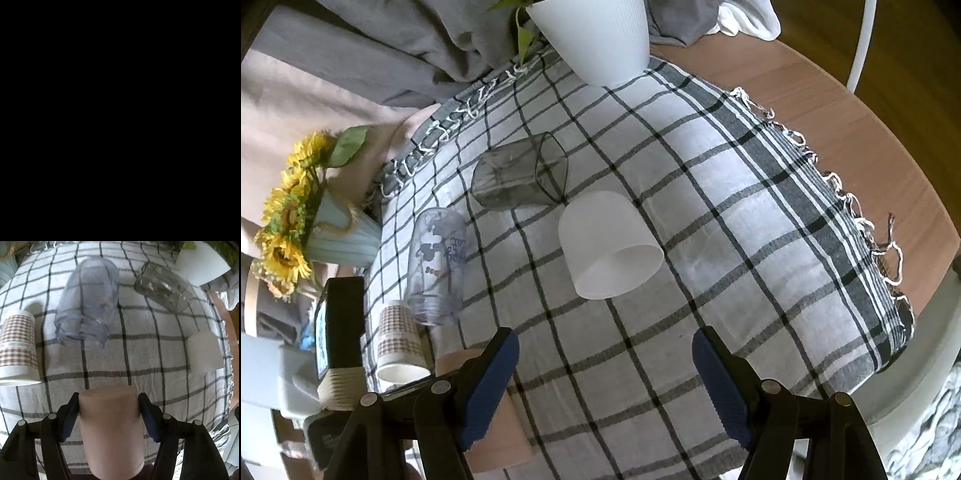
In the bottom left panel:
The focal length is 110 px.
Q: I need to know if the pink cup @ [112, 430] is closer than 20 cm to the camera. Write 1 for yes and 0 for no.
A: 1
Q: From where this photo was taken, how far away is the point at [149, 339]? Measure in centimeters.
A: Approximately 17.1 cm
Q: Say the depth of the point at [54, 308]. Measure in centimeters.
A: Approximately 14.7 cm
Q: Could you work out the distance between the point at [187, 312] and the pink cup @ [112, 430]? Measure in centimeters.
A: Approximately 25.4 cm
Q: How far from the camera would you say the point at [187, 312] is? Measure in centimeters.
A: Approximately 19.9 cm
